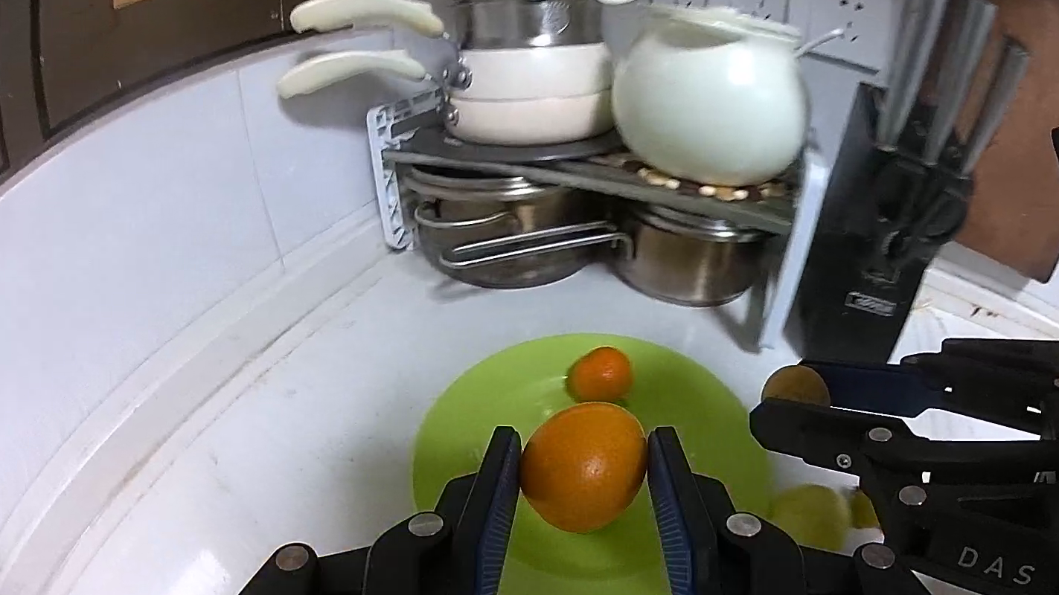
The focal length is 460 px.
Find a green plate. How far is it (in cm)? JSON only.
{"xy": [469, 450], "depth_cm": 27.4}
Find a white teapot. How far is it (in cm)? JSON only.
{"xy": [708, 104], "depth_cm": 26.4}
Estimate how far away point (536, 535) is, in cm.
23.6
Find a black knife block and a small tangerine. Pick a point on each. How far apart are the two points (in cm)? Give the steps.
Black knife block: pixel (886, 234), depth ≈ 27.5 cm
Small tangerine: pixel (602, 372), depth ≈ 29.5 cm
Offset in the image plane ≈ 22.9 cm
Depth offset = 29.5 - 27.5 = 2.0 cm
Total distance = sqrt(offset in the image plane^2 + depth offset^2) = sqrt(22.9^2 + 2.0^2) = 23.0 cm
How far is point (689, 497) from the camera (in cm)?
8.8
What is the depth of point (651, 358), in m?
0.34
